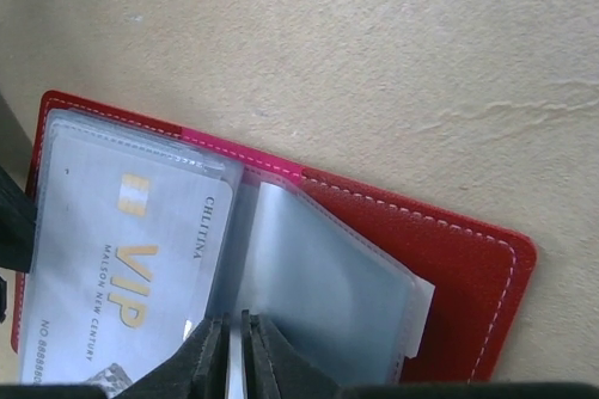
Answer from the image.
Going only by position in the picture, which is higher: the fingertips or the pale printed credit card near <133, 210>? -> the pale printed credit card near <133, 210>
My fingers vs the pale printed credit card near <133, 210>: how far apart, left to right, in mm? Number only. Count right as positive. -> -28
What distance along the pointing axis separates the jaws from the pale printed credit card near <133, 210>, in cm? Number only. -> 2.5
